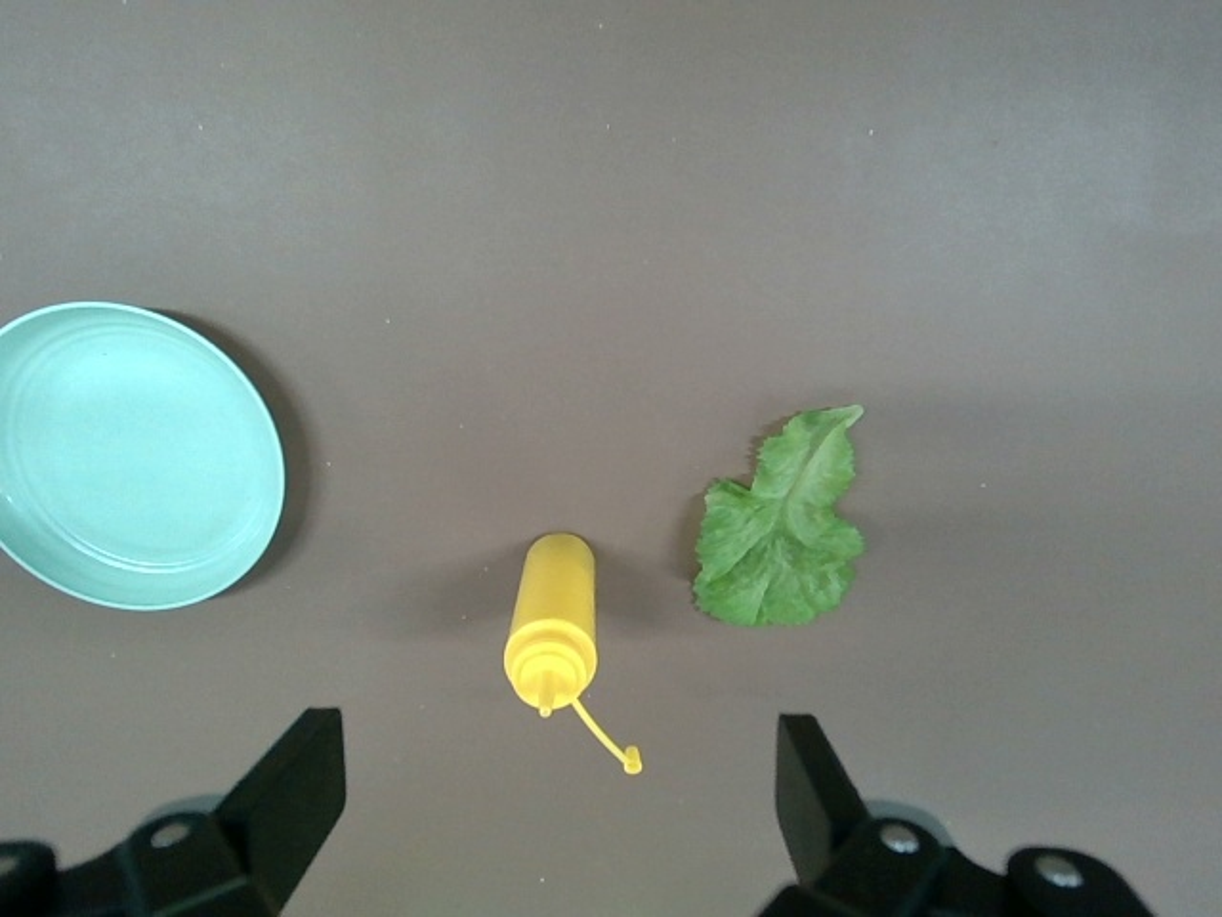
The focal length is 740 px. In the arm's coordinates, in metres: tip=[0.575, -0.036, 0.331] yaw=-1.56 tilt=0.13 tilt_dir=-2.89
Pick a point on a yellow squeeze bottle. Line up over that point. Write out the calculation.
Yellow squeeze bottle: pixel (548, 650)
Spot straight below the gripper: (578, 433)
Gap right in the picture ≈ -0.016 m
Gap up in the picture ≈ -0.080 m
Picture right, in the arm's axes = (cos(yaw), sin(yaw)) = (cos(-1.56), sin(-1.56)) = (0.011, -1.000)
Picture up, in the arm's axes = (-sin(yaw), cos(yaw)) = (1.000, 0.011)
Move = gap right · picture right + gap up · picture up = -0.016 · (0.011, -1.000) + (-0.080) · (1.000, 0.011) = (-0.080, 0.015) m
Target = tip + move = (0.575, -0.036) + (-0.080, 0.015) = (0.495, -0.021) m
Length of the move = √((-0.080)² + 0.015²) = 0.081 m
Lined up before moving (within 0.02 m)? 0.081 ≥ 0.02, so no
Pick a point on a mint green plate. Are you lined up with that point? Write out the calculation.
Mint green plate: pixel (142, 459)
Spot straight below the gripper: (578, 433)
Gap right in the picture ≈ -0.283 m
Gap up in the picture ≈ -0.009 m
Picture right, in the arm's axes = (cos(yaw), sin(yaw)) = (cos(-1.56), sin(-1.56)) = (0.011, -1.000)
Picture up, in the arm's axes = (-sin(yaw), cos(yaw)) = (1.000, 0.011)
Move = gap right · picture right + gap up · picture up = -0.283 · (0.011, -1.000) + (-0.009) · (1.000, 0.011) = (-0.012, 0.283) m
Target = tip + move = (0.575, -0.036) + (-0.012, 0.283) = (0.563, 0.247) m
Length of the move = √((-0.012)² + 0.283²) = 0.283 m
Lined up (within 0.02 m)? 0.283 ≥ 0.02, so no
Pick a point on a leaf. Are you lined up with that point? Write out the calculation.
Leaf: pixel (774, 545)
Spot straight below the gripper: (578, 433)
Gap right in the picture ≈ 0.130 m
Gap up in the picture ≈ -0.077 m
Picture right, in the arm's axes = (cos(yaw), sin(yaw)) = (cos(-1.56), sin(-1.56)) = (0.011, -1.000)
Picture up, in the arm's axes = (-sin(yaw), cos(yaw)) = (1.000, 0.011)
Move = gap right · picture right + gap up · picture up = 0.130 · (0.011, -1.000) + (-0.077) · (1.000, 0.011) = (-0.076, -0.131) m
Target = tip + move = (0.575, -0.036) + (-0.076, -0.131) = (0.499, -0.167) m
Length of the move = √((-0.076)² + (-0.131)²) = 0.151 m
Lined up (within 0.02 m)? 0.151 ≥ 0.02, so no
